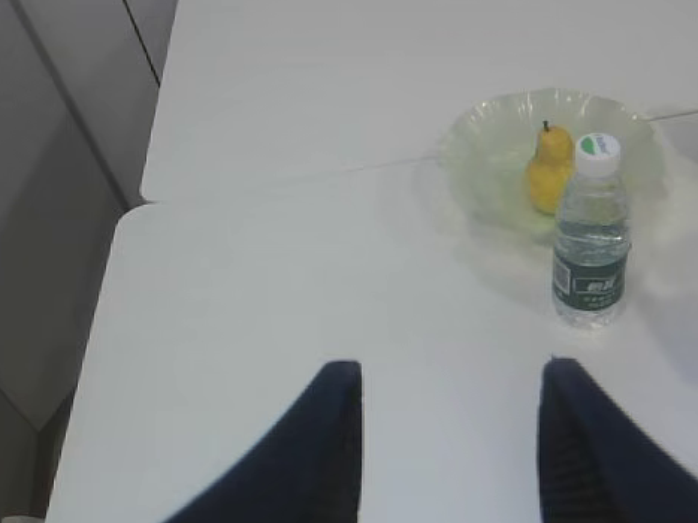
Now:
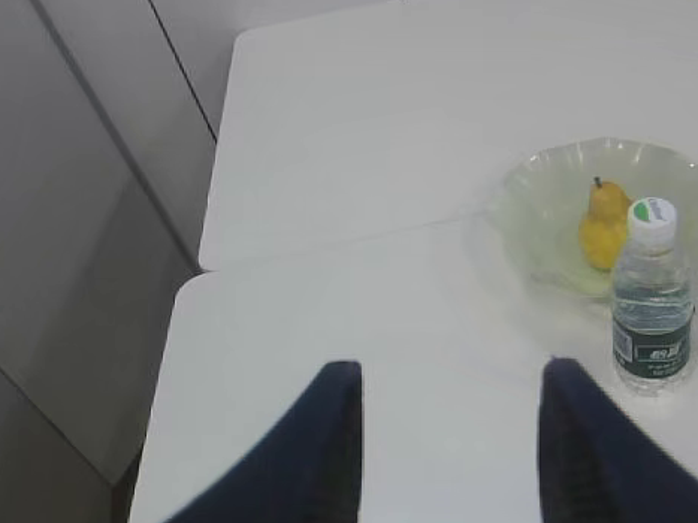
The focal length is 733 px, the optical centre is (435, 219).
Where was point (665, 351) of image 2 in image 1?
[601, 284]
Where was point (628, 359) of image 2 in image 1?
[566, 291]
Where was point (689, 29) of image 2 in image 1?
out of view
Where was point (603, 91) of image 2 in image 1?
[553, 47]
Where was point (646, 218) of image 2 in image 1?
[592, 152]
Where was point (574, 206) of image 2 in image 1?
[521, 154]
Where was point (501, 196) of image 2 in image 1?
[451, 139]
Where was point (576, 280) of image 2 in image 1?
[520, 222]
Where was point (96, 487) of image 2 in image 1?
[23, 430]
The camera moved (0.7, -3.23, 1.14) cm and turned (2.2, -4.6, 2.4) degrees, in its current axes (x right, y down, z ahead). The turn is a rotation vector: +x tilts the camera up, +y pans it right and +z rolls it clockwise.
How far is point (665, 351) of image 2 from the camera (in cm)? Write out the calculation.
Same point in image 1: (601, 284)
Lens distortion: small
Corrected for the turn = (601, 284) rotated by (-2.2, 4.6, -2.4) degrees = (668, 306)
Disparity in y = 306 - 351 = -45 px
Pixels from centre = 306 - 219 = 87 px
Depth = (focal length * move down - pixels from centre * move ahead) / disparity = (733 * (-3.23) - 87 * 1.14) / (-45) = (-2367.59 - 99.18) / (-45) = -2466.77 / (-45) = 54.8 cm
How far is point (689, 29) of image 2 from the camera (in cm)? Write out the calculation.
Same point in image 1: out of view, so can't triangulate
Depth ≈ 101.5 cm
